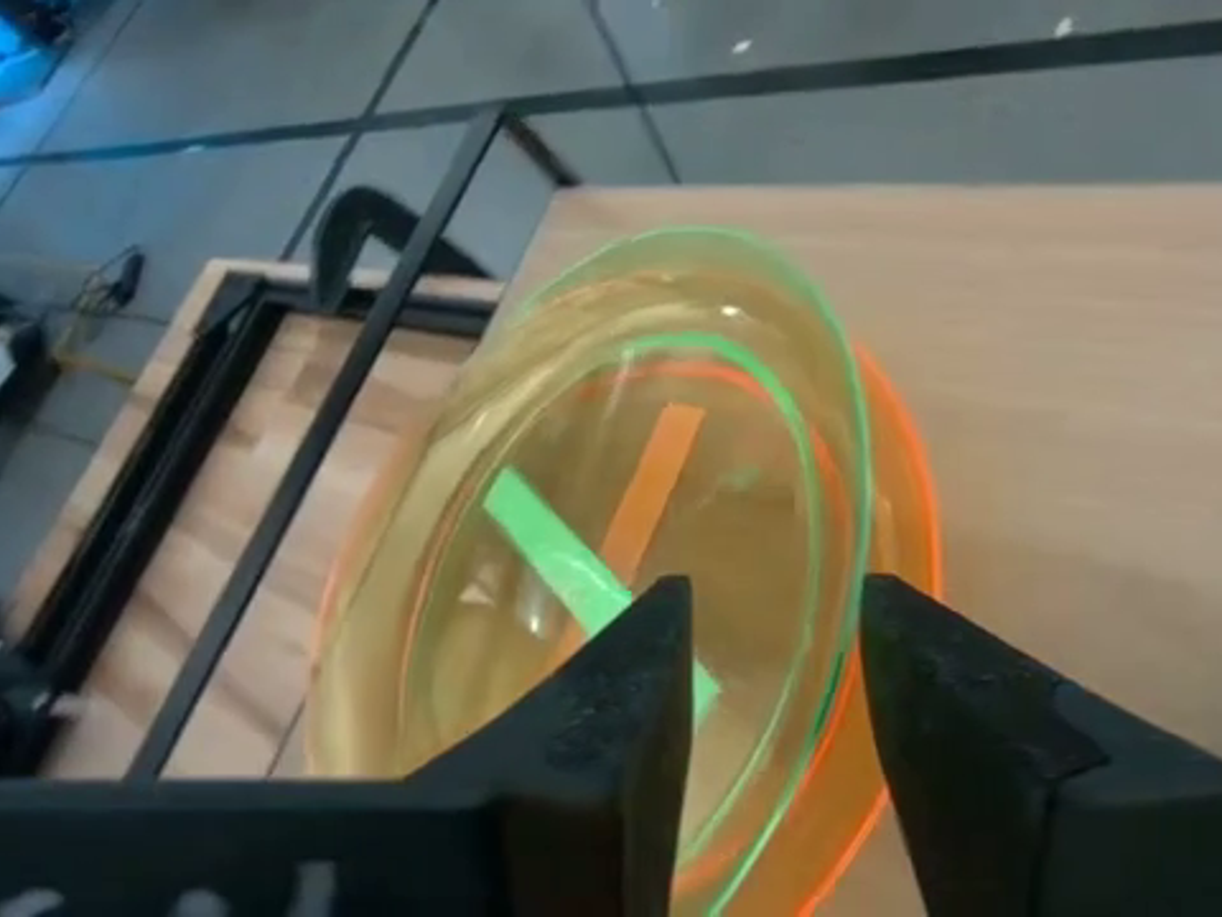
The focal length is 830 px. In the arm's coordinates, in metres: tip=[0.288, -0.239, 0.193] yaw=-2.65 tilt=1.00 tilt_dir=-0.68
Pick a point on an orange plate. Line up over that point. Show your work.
Orange plate: pixel (910, 526)
Spot straight below the gripper: (908, 689)
Error right in the picture ≈ 0.005 m
Error up in the picture ≈ 0.028 m
Picture right, in the arm's axes = (cos(yaw), sin(yaw)) = (cos(-2.65), sin(-2.65)) = (-0.882, -0.472)
Picture up, in the arm's axes = (-sin(yaw), cos(yaw)) = (0.472, -0.882)
Move = error right * picture right + error up * picture up = 0.005 * (-0.882, -0.472) + 0.028 * (0.472, -0.882) = (0.009, -0.027) m
New position = tip + move = (0.288, -0.239) + (0.009, -0.027) = (0.297, -0.266) m
Distance to move = sqrt(0.009^2 + (-0.027)^2) = 0.028 m
Lined up before moving (within 0.02 m)? 0.028 >= 0.02, so no
